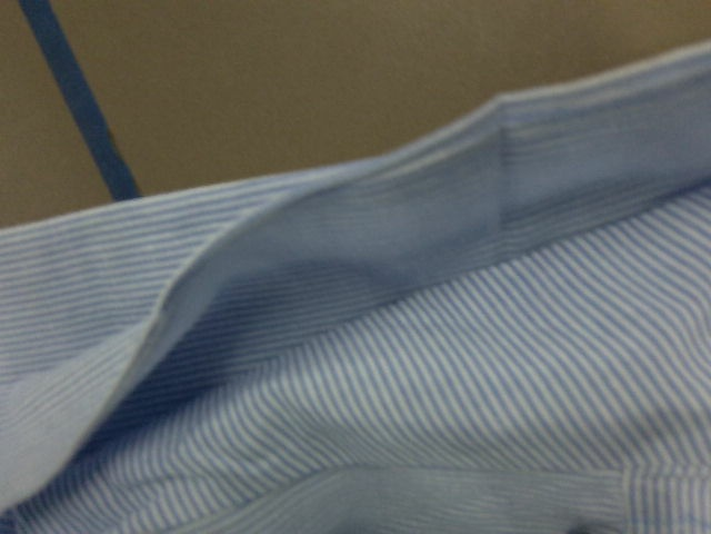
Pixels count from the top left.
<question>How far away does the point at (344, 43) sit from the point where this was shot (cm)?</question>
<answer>Roughly 15.5 cm.</answer>
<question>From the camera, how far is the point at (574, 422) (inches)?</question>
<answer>It's about 4.9 in away.</answer>
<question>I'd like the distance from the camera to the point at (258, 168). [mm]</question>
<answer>The depth is 161 mm.</answer>
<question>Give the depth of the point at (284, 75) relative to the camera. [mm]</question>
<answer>The depth is 158 mm.</answer>
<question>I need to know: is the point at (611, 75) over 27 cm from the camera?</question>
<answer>No.</answer>
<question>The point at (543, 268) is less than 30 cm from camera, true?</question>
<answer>Yes.</answer>
